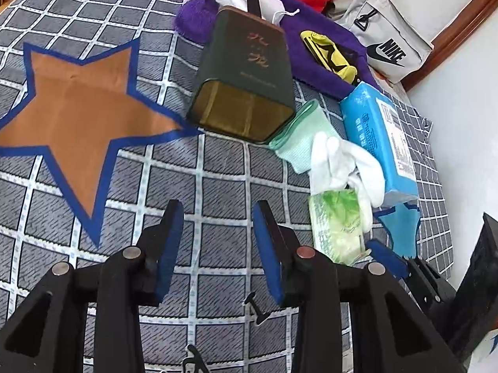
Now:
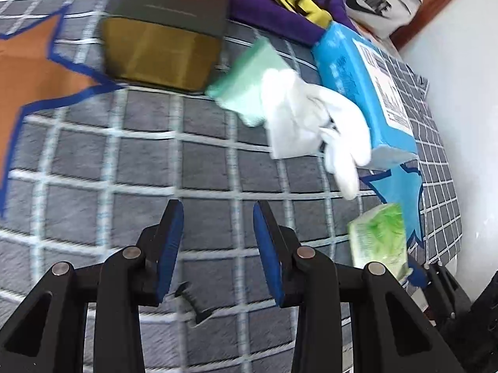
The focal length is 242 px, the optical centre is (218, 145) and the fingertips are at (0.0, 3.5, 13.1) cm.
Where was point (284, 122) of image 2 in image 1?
[324, 172]
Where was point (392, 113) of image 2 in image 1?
[401, 163]
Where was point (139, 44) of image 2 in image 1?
[221, 100]
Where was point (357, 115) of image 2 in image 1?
[377, 168]
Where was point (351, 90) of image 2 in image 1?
[371, 143]
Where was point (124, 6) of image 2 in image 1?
[218, 68]
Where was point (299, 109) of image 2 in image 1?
[337, 164]
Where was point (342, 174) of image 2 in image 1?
[361, 212]
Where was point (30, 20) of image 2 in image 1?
[100, 47]
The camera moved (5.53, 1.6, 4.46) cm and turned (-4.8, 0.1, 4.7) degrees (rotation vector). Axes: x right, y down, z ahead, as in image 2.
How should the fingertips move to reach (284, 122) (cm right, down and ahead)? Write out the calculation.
Match in image 1: (324, 172)
Lens distortion: too large to triangulate
Depth: about 17.4 cm
Right of the camera: about 4.9 cm
Down from the camera: about -1.7 cm
From the fingertips = (right, down, depth) - fingertips = (4.9, -1.7, 17.4) - (0.0, 3.5, 13.1) = (4.9, -5.2, 4.3) cm
Between the fingers? no
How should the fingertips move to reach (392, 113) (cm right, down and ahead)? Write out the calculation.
Match in image 1: (401, 163)
Lens distortion: too large to triangulate
Depth: about 19.2 cm
Right of the camera: about 17.2 cm
Down from the camera: about -3.3 cm
From the fingertips = (right, down, depth) - fingertips = (17.2, -3.3, 19.2) - (0.0, 3.5, 13.1) = (17.2, -6.8, 6.1) cm
Between the fingers? no
